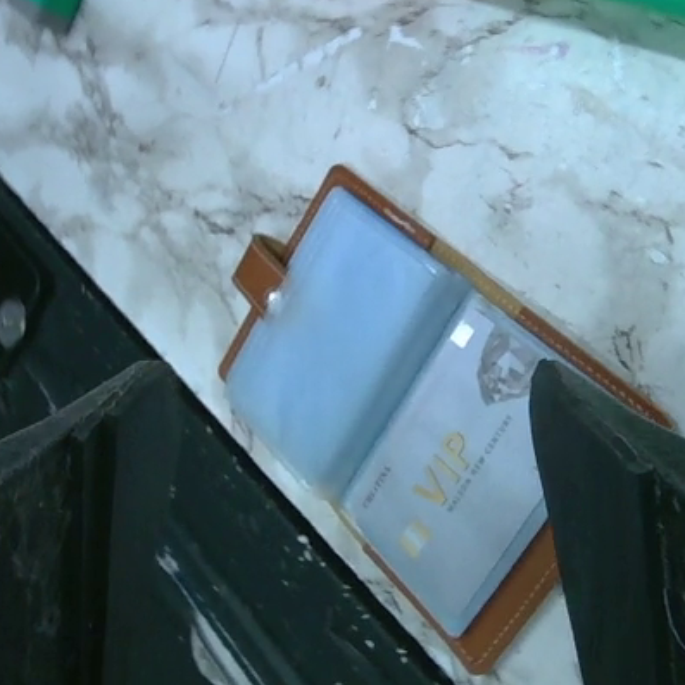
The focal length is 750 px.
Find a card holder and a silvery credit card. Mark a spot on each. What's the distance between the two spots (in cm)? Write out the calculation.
Card holder: pixel (366, 295), depth ≈ 26.2 cm
Silvery credit card: pixel (442, 497), depth ≈ 24.3 cm
Offset across the image ≈ 7.0 cm
Depth offset = 26.2 − 24.3 = 1.9 cm
Straight-line distance = √(offset across the image² + depth offset²) = √(7.0² + 1.9²) = 7.3 cm
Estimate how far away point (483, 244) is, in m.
0.254
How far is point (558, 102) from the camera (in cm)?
24.3
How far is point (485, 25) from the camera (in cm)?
26.2
